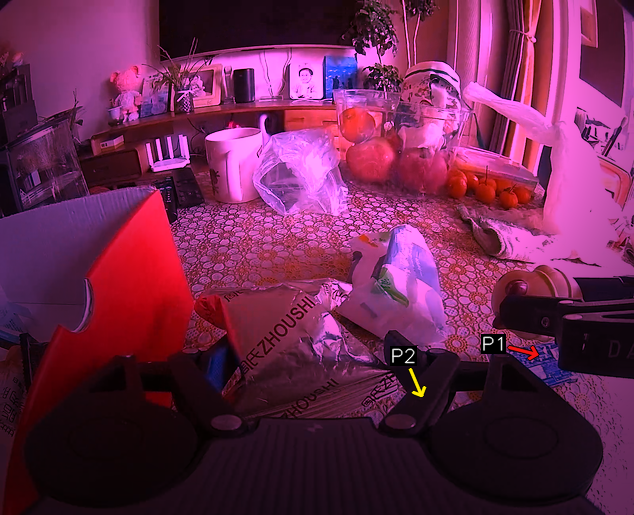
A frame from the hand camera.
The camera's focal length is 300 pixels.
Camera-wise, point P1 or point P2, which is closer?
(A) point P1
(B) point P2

B

